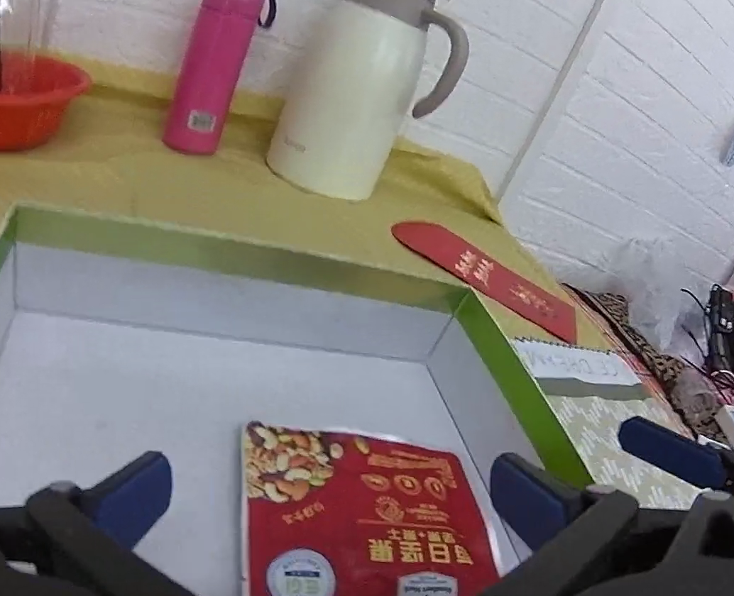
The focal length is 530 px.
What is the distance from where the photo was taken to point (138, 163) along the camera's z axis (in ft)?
1.505

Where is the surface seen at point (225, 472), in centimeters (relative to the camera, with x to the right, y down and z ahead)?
(-6.5, 8.1, 22.9)

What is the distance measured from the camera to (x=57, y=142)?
0.429 metres

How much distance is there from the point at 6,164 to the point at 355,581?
41.8cm

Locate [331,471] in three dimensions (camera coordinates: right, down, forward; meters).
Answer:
(-0.016, 0.082, 0.240)

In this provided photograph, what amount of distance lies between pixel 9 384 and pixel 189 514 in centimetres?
11.0

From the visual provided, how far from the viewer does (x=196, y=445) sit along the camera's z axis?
0.773 ft

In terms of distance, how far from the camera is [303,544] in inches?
7.86

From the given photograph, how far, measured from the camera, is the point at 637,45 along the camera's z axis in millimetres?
686

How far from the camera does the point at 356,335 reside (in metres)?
0.337

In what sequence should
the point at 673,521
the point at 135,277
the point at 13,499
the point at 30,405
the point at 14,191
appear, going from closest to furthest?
1. the point at 673,521
2. the point at 13,499
3. the point at 30,405
4. the point at 135,277
5. the point at 14,191

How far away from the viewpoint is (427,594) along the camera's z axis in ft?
0.640

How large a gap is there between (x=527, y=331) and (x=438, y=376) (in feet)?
0.580

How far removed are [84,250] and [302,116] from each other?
1.125ft

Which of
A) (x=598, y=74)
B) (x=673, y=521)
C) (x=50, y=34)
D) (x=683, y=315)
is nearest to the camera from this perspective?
(x=673, y=521)

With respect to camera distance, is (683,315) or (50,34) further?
(683,315)

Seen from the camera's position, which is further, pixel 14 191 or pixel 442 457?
pixel 14 191

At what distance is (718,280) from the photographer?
3.797 feet

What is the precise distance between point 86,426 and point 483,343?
22.6 cm

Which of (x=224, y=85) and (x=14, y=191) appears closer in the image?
(x=14, y=191)

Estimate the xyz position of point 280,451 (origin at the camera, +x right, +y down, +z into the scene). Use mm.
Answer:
(-41, 73, 242)

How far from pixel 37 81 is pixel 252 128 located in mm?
259

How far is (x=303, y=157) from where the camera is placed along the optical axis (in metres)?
0.545
